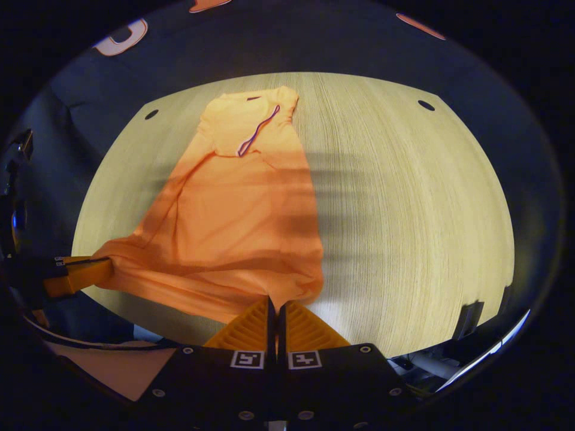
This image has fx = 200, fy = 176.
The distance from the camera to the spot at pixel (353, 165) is 26.3 cm.
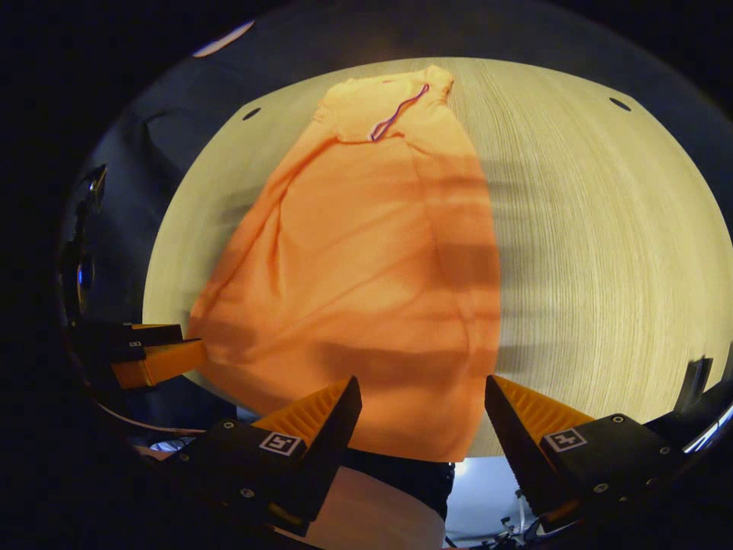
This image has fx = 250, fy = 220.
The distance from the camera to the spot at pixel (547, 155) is 16.8 cm.
